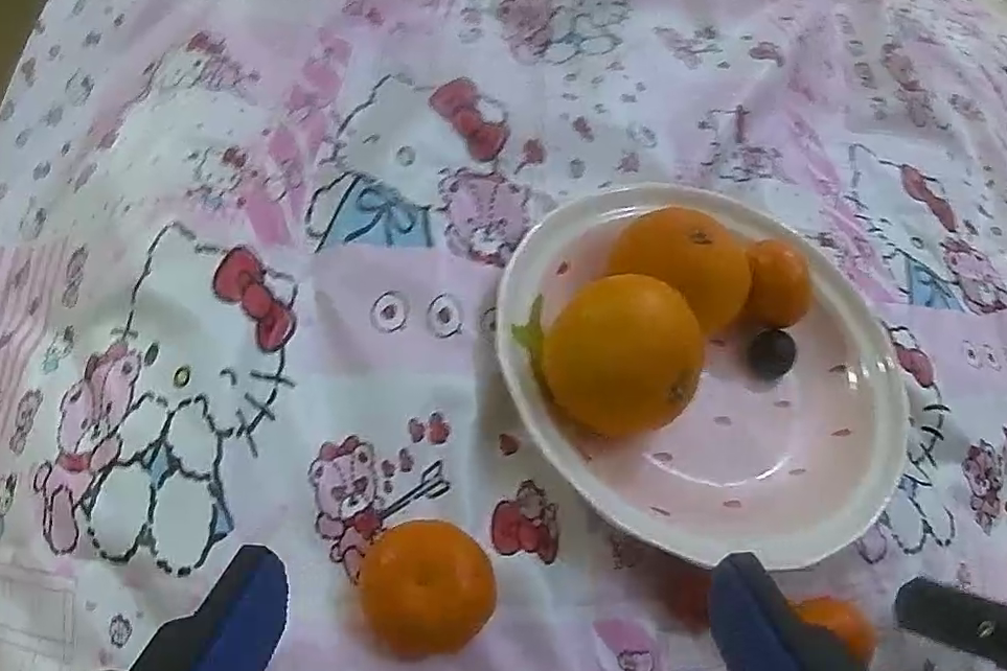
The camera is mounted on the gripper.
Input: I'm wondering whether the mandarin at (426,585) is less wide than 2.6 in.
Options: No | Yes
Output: Yes
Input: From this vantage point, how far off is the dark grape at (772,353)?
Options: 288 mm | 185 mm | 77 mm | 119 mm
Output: 288 mm
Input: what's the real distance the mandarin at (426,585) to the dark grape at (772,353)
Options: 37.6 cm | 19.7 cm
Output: 19.7 cm
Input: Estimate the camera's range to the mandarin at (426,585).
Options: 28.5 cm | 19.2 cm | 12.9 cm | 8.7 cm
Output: 19.2 cm
